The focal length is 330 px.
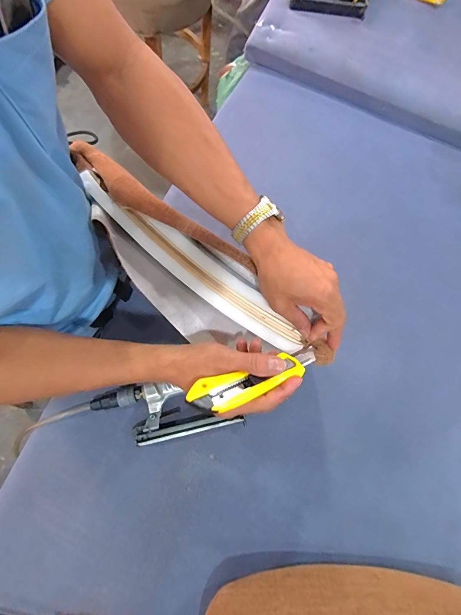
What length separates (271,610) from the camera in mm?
430

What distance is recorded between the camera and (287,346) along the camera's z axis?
1.328 feet

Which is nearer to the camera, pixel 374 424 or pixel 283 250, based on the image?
pixel 283 250

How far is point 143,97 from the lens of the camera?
30.8 centimetres

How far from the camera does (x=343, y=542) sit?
1.678ft

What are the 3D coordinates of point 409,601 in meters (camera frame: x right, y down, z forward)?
(0.250, 0.409, 0.459)

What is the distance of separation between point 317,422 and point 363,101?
725 millimetres

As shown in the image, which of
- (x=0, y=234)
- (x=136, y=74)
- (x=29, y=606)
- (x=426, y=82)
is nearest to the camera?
(x=0, y=234)

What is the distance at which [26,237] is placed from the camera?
0.278 m

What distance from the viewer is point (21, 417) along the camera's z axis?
1.180m

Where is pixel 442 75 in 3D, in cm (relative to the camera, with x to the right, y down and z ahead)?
(50.5, -55.2, 78.3)

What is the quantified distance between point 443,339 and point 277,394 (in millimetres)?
449

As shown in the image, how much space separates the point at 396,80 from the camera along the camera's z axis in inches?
29.88

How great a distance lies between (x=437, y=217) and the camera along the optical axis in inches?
27.39

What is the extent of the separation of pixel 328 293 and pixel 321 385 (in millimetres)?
293

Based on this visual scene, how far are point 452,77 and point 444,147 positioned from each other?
19.4 centimetres

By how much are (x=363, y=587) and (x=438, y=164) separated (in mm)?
804

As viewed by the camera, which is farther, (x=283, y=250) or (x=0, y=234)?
(x=283, y=250)

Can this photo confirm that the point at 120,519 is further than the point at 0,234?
Yes

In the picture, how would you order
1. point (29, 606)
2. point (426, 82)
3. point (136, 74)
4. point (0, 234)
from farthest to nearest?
point (426, 82)
point (29, 606)
point (136, 74)
point (0, 234)

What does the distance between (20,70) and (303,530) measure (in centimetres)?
63.5

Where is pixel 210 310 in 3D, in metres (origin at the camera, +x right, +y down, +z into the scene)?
(-0.027, 0.004, 0.439)

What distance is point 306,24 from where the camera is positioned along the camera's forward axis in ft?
2.551
